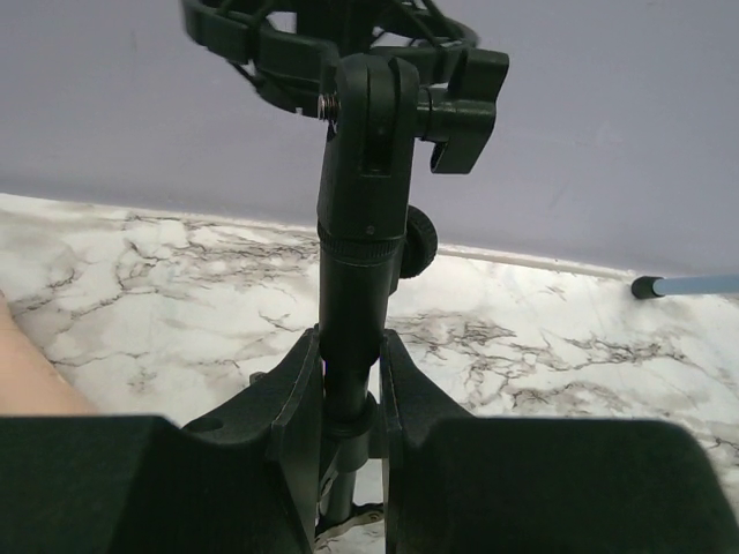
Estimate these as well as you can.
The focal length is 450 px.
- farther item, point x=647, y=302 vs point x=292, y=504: point x=647, y=302
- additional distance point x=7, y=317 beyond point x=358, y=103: 0.160 metres
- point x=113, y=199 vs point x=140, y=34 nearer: point x=140, y=34
